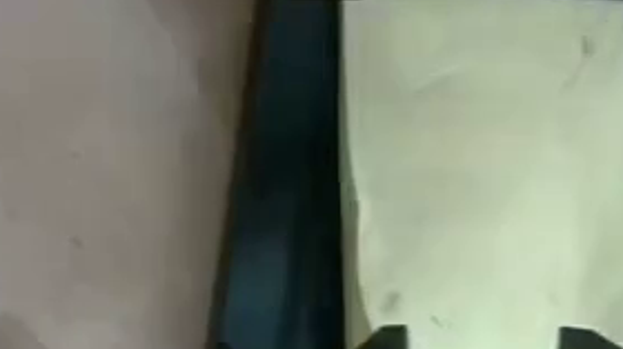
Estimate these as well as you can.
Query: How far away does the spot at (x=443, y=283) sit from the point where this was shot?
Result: 5.6 inches
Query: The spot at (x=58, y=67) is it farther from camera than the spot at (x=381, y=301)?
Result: no
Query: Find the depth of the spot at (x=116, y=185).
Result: 4.8 inches
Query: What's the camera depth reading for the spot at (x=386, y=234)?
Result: 5.3 inches
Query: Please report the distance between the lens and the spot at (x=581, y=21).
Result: 5.5 inches
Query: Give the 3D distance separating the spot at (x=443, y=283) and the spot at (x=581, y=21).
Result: 2.3 inches
